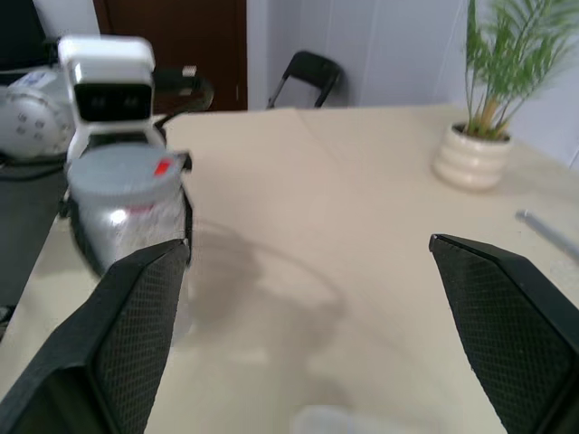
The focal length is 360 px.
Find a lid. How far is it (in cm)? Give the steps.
Location: (115, 175)
Opposite edges: (67, 175), (179, 175)
Apparent size = 179 - 67 = 112 px
Actual size ≈ 5.0 cm
Depth = focal length · actual size / apparent size = 360 · 5.0 / 112 = 16.1 cm
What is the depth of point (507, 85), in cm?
43.6
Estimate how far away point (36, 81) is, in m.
0.263
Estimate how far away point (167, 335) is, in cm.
8.6
